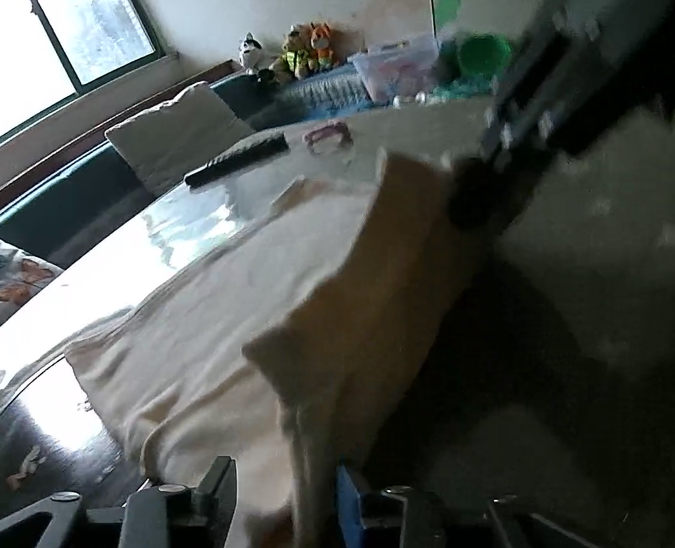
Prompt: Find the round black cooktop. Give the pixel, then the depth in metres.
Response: This image doesn't seem to have a round black cooktop in it.

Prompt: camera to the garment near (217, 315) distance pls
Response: 0.33 m

